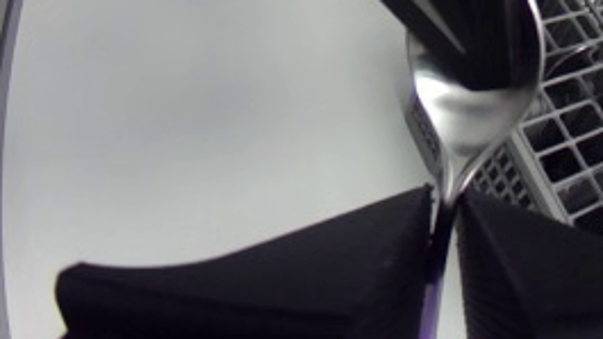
Between the surface at 283,171 and the surface at 144,28, the distance is 15 centimetres.
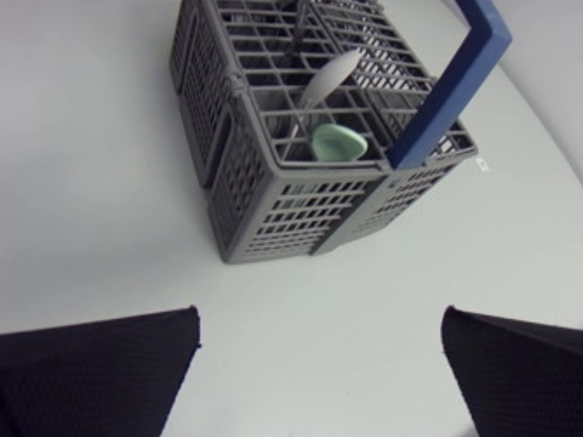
Between the surface at 277,411 and the surface at 420,305, the distance is 15 centimetres.
